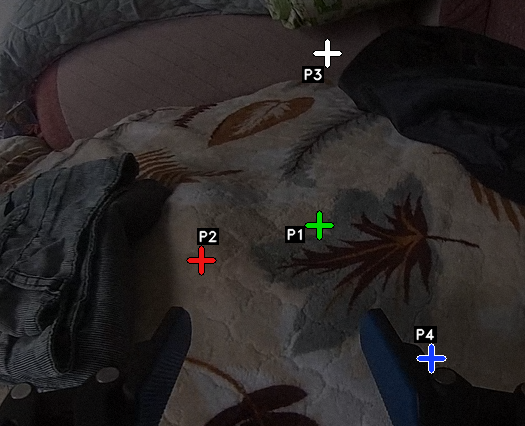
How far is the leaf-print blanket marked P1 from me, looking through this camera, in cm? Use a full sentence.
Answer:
Measured from the camera, the leaf-print blanket marked P1 is 23.3 centimetres away.
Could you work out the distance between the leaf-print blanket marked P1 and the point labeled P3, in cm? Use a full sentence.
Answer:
The straight-line distance between the leaf-print blanket marked P1 and the point labeled P3 is 41.0 centimetres.
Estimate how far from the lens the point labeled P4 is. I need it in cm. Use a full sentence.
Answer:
The distance between the lens and the point labeled P4 is 13.5 centimetres.
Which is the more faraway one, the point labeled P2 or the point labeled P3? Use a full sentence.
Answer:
Between the point labeled P2 and the point labeled P3, the one lying at greater depth is the point labeled P3.
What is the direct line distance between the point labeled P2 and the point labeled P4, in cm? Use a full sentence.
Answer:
Measured in 3D, the distance from the point labeled P2 to the point labeled P4 is 15.4 centimetres.
